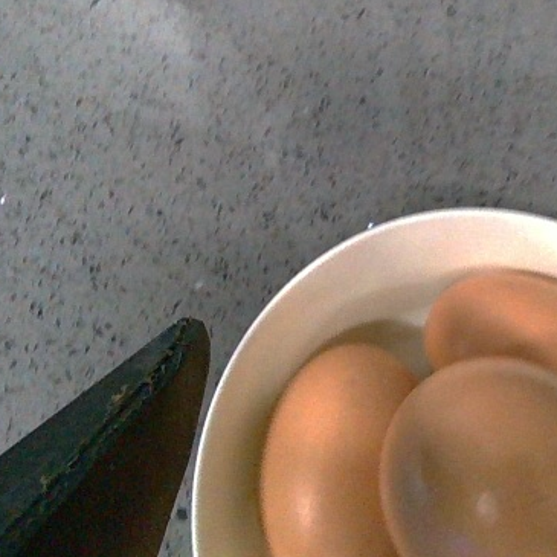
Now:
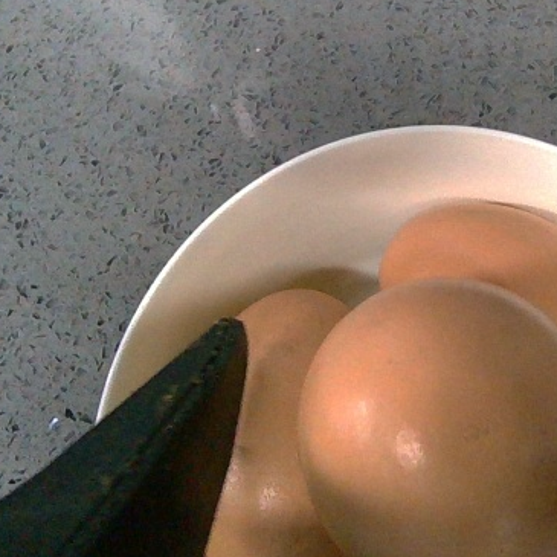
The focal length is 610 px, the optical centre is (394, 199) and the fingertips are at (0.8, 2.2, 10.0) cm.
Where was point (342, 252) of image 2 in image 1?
[389, 310]
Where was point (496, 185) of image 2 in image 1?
[525, 260]
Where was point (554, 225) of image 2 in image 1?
out of view
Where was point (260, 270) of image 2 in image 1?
[317, 329]
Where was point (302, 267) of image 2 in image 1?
[354, 322]
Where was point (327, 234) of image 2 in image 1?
[375, 295]
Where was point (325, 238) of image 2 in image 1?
[373, 298]
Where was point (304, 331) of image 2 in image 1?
[364, 385]
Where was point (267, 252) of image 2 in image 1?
[324, 314]
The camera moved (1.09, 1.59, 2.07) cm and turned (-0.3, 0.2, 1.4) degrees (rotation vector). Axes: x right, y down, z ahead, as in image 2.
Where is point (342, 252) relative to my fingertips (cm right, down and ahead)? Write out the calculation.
Match in image 1: (389, 310)
Lens distortion: small
Without the rotation = (389, 310) rotated by (0.3, -0.2, -1.4) degrees = (390, 307)
Shift in y = 307 - 252 = 55 px
Pixels from centre = 307 - 199 = 108 px
Depth = (focal length * move down - pixels from centre * move ahead) / shift = (610 * 1.59 - 108 * 2.07) / 55 = (969.9 - 223.56) / 55 = 746.34 / 55 = 13.6 cm
Right of the camera = (x - centre x) * depth / focal length = (342 - 394) * 13.6 / 610 = -1.2 cm
Down from the camera = (y - centre y) * depth / focal length = (252 - 199) * 13.6 / 610 = 1.2 cm
From the fingertips = (right, down, depth) - fingertips = (-1.2, 1.2, 13.6) - (0.8, 2.2, 10.0) = (-2.0, -1.0, 3.6) cm
If I closed now, would that point be between the fingertips? no
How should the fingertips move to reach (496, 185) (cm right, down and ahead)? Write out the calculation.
Match in image 1: (525, 260)
Lens distortion: small
Without the rotation = (525, 260) rotated by (0.3, -0.2, -1.4) degrees = (524, 254)
Shift in y = 254 - 185 = 69 px
Pixels from centre = 254 - 199 = 55 px
Depth = (focal length * move down - pixels from centre * move ahead) / shift = (610 * 1.59 - 55 * 2.07) / 69 = (969.9 - 113.85) / 69 = 856.05 / 69 = 12.4 cm
Right of the camera = (x - centre x) * depth / focal length = (496 - 394) * 12.4 / 610 = 2.1 cm
Down from the camera = (y - centre y) * depth / focal length = (185 - 199) * 12.4 / 610 = -0.3 cm
From the fingertips = (right, down, depth) - fingertips = (2.1, -0.3, 12.4) - (0.8, 2.2, 10.0) = (1.3, -2.5, 2.4) cm
If I closed now, would that point be between the fingertips? no
